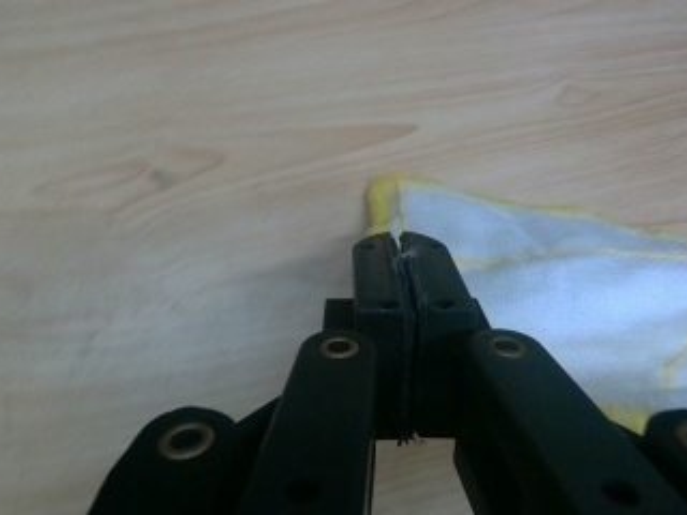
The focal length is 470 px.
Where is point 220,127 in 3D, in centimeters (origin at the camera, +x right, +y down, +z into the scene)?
(-4.5, -4.7, 17.0)

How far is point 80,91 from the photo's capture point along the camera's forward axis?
0.173 meters

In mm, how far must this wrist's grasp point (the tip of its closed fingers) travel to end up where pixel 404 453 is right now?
49

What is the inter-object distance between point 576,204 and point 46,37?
212 mm

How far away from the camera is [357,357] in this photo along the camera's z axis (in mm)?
72

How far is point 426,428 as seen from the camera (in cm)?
8.4

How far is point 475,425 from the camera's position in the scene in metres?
0.072

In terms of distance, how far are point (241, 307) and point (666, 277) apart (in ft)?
0.446

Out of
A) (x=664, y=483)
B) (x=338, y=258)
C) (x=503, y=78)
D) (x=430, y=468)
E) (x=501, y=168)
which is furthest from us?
(x=503, y=78)

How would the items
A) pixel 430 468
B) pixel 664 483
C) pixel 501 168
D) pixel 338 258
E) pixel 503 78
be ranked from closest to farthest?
pixel 664 483 < pixel 430 468 < pixel 338 258 < pixel 501 168 < pixel 503 78

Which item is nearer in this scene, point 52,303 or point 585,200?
point 52,303

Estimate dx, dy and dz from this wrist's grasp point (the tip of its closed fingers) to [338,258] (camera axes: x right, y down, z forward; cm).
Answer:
(-1.3, -0.7, 3.8)

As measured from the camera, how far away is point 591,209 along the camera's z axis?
0.168 metres

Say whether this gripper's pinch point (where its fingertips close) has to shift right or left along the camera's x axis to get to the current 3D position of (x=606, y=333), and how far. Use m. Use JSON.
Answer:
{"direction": "right", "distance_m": 0.069}

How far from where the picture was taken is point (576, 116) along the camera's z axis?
0.615 feet

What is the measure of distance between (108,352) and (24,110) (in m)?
0.098

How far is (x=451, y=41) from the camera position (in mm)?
201

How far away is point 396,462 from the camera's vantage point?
0.126 m

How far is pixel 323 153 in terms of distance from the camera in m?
0.169

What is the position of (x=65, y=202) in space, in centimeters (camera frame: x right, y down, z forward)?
(-9.0, -1.8, 15.2)

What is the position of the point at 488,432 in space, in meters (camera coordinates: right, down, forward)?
(0.021, 0.025, 0.067)

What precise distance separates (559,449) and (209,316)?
0.109 metres

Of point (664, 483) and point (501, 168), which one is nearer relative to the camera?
point (664, 483)

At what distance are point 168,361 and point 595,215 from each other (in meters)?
0.152

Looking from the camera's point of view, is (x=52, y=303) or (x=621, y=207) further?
(x=621, y=207)

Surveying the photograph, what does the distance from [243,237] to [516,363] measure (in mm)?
104

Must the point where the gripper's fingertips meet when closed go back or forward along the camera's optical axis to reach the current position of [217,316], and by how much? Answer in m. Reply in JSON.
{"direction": "forward", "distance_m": 0.027}
